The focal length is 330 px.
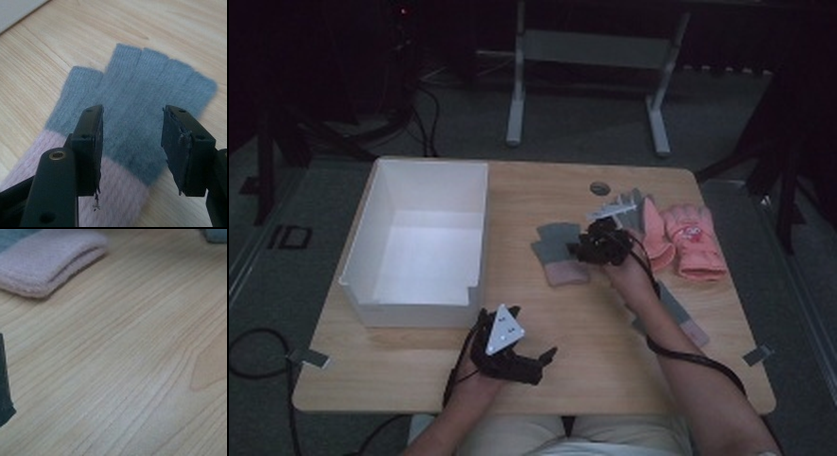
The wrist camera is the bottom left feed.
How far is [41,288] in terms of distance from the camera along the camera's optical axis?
0.21 meters

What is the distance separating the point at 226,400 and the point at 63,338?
9.3cm

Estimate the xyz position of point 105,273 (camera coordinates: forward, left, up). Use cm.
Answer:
(23.5, 0.6, 5.0)

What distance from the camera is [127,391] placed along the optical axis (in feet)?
0.51

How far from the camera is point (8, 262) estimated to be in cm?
22.2

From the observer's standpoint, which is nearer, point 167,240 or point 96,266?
point 96,266

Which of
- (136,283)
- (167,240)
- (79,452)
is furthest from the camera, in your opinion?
(167,240)

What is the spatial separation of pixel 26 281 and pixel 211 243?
0.508 ft

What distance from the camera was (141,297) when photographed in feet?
0.70

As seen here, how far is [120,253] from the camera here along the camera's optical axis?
0.26 m

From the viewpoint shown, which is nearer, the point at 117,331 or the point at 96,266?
the point at 117,331

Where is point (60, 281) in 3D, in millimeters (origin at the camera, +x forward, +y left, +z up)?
(218, 35, 40)

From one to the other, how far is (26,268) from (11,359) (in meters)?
0.07

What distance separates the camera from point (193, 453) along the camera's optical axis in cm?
13.1

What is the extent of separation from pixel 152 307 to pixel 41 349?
73 mm

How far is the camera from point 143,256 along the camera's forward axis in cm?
25.0

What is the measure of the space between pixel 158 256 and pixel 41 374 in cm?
13.8

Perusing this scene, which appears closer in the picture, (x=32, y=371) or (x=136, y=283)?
(x=32, y=371)

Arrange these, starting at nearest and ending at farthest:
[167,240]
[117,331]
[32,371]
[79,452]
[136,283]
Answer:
[79,452]
[32,371]
[117,331]
[136,283]
[167,240]

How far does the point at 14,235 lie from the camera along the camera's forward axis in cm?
25.8

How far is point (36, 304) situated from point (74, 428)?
96mm

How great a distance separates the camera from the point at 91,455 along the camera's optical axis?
13.3cm

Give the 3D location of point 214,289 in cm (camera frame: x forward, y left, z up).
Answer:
(21.6, -6.9, 3.6)
